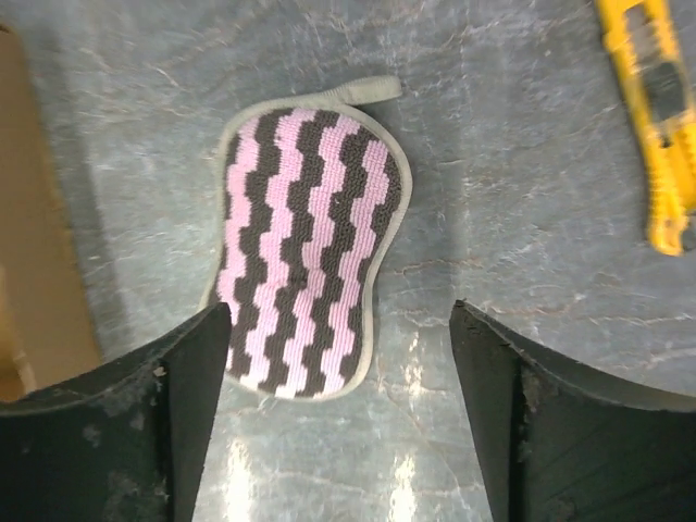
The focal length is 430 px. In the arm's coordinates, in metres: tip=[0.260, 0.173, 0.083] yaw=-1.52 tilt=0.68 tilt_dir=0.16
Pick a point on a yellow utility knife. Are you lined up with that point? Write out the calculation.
Yellow utility knife: pixel (642, 44)
Where the gripper would land if it went straight down: (349, 278)
Offset right in the picture ≈ 0.124 m
Offset up in the picture ≈ 0.101 m
Picture right, in the arm's axes = (cos(yaw), sin(yaw)) = (cos(-1.52), sin(-1.52)) = (0.051, -0.999)
Picture up, in the arm's axes = (-sin(yaw), cos(yaw)) = (0.999, 0.051)
Move = offset right × picture right + offset up × picture up = 0.124 × (0.051, -0.999) + 0.101 × (0.999, 0.051) = (0.107, -0.119) m
New position = tip + move = (0.260, 0.173) + (0.107, -0.119) = (0.367, 0.054) m
Length of the move = √(0.107² + (-0.119)²) = 0.160 m
Lined up (within 0.02 m)? 0.160 ≥ 0.02, so no
